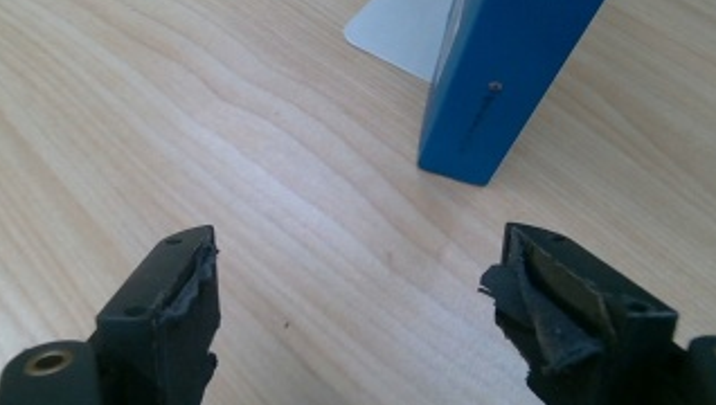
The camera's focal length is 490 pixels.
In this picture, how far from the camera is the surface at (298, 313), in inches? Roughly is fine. about 6 in
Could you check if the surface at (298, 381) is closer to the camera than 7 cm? no
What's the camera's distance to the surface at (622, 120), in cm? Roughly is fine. about 23 cm
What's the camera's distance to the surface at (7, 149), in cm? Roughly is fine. about 17 cm
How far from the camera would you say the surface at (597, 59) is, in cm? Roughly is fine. about 25 cm
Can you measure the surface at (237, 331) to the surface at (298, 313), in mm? about 20 mm
